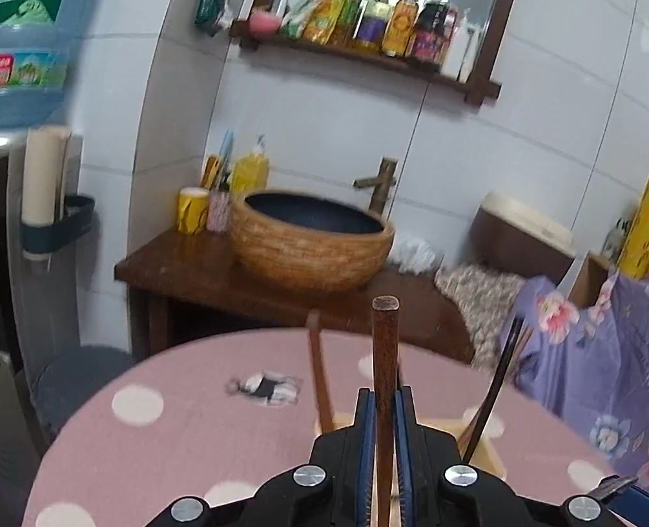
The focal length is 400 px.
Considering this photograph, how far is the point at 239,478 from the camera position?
0.378 meters

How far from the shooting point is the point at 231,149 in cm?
113.4

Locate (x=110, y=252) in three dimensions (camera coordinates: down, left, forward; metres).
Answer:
(-0.036, 0.508, 0.838)

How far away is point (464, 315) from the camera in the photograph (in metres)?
0.910

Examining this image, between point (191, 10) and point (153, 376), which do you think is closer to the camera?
point (153, 376)

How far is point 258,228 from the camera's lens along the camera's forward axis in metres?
0.775

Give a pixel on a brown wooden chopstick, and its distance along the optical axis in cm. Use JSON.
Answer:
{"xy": [385, 356], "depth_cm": 11.9}

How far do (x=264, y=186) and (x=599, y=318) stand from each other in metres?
1.040

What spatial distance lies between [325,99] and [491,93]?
46.8 centimetres

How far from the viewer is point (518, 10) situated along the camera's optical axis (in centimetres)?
90.5

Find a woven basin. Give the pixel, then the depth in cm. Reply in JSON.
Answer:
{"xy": [314, 240], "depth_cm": 75.4}

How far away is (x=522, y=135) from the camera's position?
1039mm

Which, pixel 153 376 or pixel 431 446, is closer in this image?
pixel 431 446

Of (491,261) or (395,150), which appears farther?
(395,150)

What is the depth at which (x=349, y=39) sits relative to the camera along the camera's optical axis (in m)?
0.937

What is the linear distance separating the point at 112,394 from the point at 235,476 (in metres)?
0.202

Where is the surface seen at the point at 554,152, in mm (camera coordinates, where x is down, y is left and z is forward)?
(-362, -692, 1041)

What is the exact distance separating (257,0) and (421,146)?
659 millimetres

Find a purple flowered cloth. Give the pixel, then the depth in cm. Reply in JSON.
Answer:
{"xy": [643, 356], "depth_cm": 74.0}

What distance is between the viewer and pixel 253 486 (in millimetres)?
372
